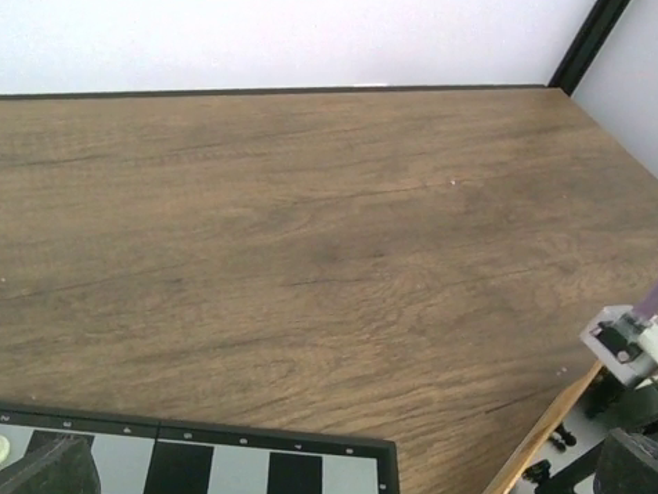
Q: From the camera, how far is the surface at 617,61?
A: around 75.8 cm
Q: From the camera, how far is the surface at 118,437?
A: around 29.6 cm
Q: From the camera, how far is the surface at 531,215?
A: around 55.6 cm
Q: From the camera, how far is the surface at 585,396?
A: around 40.2 cm
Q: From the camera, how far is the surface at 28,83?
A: around 52.6 cm
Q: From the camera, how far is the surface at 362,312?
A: around 41.8 cm
